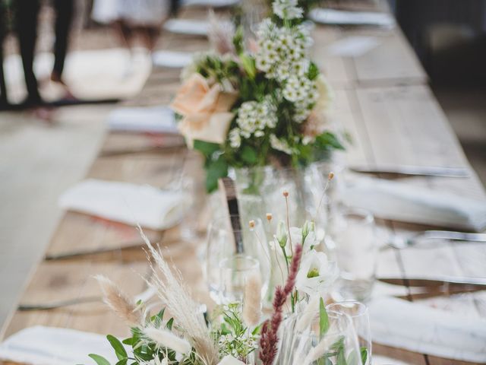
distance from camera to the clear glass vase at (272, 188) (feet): 4
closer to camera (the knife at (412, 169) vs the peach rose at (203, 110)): peach rose
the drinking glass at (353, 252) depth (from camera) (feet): 4
